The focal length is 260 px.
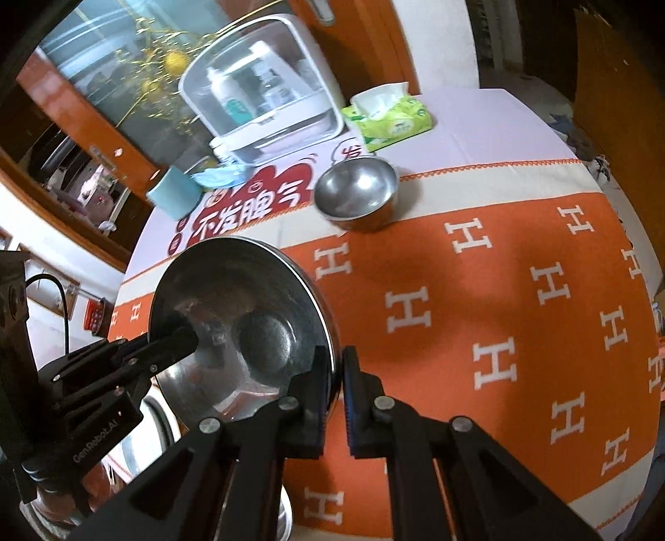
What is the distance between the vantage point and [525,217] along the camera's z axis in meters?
0.244

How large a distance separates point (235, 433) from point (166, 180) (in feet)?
1.995

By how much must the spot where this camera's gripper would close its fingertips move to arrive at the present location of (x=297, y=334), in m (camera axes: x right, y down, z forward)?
(-0.022, -0.009, 0.015)

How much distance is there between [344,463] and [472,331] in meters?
0.188

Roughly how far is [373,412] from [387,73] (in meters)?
0.610

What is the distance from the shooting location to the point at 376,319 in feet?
0.886

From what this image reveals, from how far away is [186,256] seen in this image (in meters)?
0.127

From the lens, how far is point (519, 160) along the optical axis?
275 millimetres

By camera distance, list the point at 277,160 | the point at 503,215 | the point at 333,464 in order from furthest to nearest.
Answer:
the point at 277,160
the point at 503,215
the point at 333,464

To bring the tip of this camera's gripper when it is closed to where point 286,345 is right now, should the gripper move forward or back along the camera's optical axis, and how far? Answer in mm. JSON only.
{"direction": "forward", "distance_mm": 19}

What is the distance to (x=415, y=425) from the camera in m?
0.064

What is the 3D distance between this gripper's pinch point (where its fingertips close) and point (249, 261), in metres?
0.071

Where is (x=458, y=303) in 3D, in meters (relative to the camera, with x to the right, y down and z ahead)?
(0.130, 0.018, 0.242)

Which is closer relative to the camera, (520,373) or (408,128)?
(520,373)

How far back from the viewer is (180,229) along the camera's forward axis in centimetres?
53.9

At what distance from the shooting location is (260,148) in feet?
1.501

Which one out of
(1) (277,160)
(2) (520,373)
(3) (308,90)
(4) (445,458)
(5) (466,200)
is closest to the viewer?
(4) (445,458)

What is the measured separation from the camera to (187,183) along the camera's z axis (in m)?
0.512

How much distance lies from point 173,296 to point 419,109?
0.429 metres

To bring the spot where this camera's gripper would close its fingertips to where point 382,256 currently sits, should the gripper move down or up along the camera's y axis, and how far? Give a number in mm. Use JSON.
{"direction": "up", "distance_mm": 71}

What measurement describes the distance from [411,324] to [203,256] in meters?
0.205

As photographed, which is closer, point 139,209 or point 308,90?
point 308,90

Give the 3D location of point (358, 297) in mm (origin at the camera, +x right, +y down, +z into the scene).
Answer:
(29, 13, 289)

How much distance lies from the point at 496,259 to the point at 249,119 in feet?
1.645

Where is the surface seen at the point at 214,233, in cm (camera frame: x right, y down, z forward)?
(-23.8, -10.5, 46.1)

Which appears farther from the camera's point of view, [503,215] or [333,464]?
[503,215]

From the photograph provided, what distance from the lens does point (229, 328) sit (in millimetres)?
154
